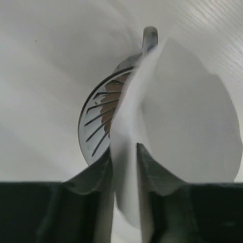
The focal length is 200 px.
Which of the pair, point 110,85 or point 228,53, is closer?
point 110,85

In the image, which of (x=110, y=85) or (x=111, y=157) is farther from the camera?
(x=110, y=85)

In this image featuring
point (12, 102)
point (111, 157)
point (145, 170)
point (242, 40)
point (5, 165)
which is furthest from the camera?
point (5, 165)

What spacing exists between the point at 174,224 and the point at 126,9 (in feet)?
0.939

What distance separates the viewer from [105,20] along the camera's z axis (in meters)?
0.275

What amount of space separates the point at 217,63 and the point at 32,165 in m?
0.357

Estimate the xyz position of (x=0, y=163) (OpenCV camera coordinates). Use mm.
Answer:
(-227, 78, 374)

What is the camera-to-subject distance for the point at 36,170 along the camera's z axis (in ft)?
1.219

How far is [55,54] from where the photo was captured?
0.297 meters

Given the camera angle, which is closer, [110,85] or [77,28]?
[110,85]

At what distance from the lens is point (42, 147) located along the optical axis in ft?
1.159

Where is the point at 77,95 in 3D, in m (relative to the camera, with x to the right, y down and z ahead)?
(-0.069, -0.041, 0.315)

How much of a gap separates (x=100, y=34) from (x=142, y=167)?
0.778 feet

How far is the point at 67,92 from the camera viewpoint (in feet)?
1.033

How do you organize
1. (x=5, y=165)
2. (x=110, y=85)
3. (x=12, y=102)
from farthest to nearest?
(x=5, y=165) → (x=12, y=102) → (x=110, y=85)

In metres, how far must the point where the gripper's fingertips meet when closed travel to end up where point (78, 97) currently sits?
0.190

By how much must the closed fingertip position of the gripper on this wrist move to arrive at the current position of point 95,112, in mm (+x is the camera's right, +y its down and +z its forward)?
(-24, -26, 12)

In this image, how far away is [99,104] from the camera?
161 mm

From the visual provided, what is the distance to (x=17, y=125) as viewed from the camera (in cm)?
34.4

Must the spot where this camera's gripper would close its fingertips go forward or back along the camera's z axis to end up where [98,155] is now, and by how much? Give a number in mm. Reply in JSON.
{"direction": "forward", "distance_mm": 25}

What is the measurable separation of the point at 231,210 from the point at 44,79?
0.323m

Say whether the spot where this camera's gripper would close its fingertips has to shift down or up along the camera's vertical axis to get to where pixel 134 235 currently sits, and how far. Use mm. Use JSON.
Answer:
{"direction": "down", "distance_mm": 215}

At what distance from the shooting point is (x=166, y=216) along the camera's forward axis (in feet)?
0.144

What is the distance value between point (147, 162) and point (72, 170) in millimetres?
290

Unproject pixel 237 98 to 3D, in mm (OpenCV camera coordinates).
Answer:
(175, -35, 289)

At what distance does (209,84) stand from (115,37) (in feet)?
0.499

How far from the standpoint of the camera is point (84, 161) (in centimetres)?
35.4
